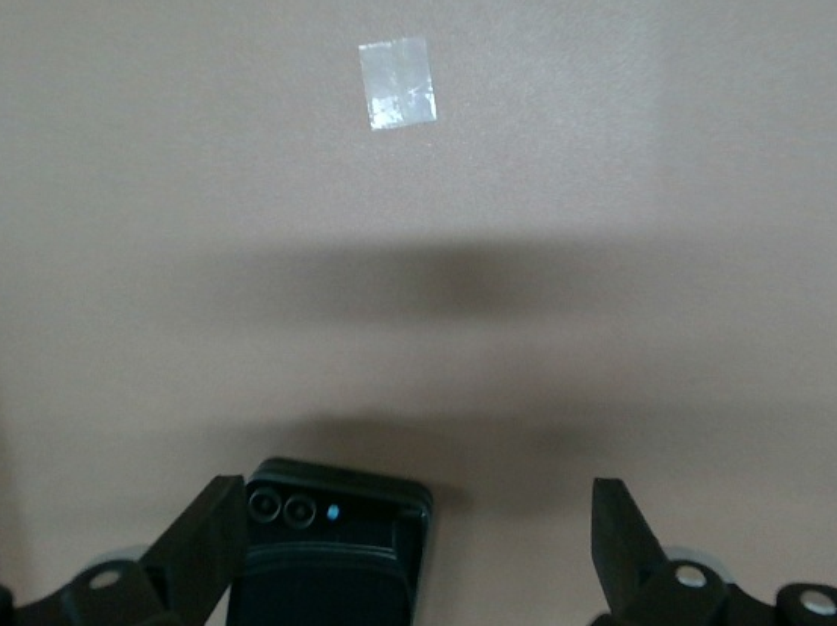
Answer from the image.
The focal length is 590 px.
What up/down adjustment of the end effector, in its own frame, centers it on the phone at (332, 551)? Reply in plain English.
For the arm to point straight at the phone at (332, 551), its up/down shift in the tool frame is 0.046 m down.

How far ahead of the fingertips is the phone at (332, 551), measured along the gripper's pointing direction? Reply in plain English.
The fingertips would draw level with the phone at (332, 551) after a forward move of 0.047 m.

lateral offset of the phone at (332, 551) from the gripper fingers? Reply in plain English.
Relative to the jaws, the side-to-side position of the phone at (332, 551) is 0.036 m left.

